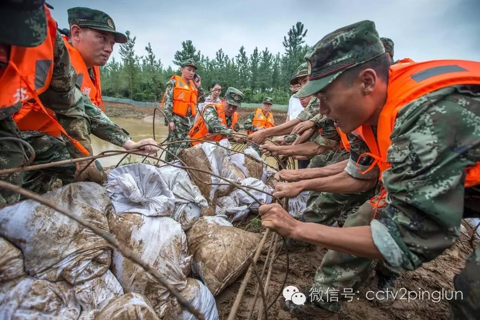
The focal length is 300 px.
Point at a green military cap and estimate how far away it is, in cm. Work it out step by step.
Location: (340, 54)
Endpoints: (294, 95), (375, 29)
Apparent span = √((375 - 294)² + (95 - 29)²) = 104 px
Physical span ≈ 27.3 cm
Depth = focal length · physical span / apparent span = 300 · 27.3 / 104 = 78.8 cm
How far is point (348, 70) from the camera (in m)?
0.776
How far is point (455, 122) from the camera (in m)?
0.664
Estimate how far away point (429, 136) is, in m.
0.667
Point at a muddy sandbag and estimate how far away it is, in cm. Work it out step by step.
Location: (152, 251)
Endpoints: (134, 214), (162, 316)
Apparent span = √((162 - 134)² + (316 - 214)²) = 106 px
Physical span ≈ 35.2 cm
Depth = focal length · physical span / apparent span = 300 · 35.2 / 106 = 99.6 cm
